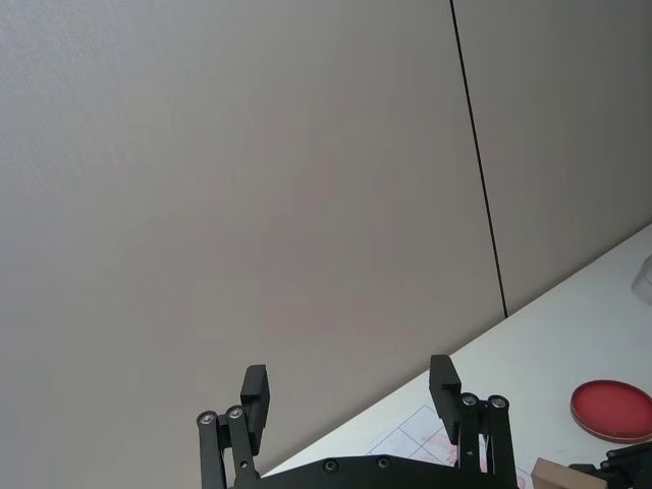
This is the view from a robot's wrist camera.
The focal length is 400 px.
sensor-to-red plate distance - 13 inches
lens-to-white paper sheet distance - 14 inches
